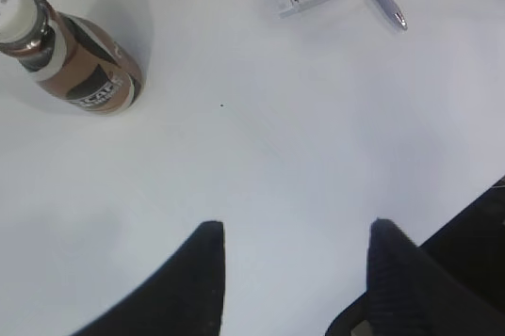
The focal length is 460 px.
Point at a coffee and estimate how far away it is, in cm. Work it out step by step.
Position in the image: (75, 62)
Edges: (37, 83), (73, 15)
Apparent span = √((73 − 37)² + (83 − 15)²) = 77 px
True span ≈ 4.9 cm
Depth = focal length × true span / apparent span = 460 × 4.9 / 77 = 29.3 cm
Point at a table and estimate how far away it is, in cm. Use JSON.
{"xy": [297, 137], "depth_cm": 39.0}
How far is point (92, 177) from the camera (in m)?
0.381
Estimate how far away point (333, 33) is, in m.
0.405
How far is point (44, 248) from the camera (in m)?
0.372
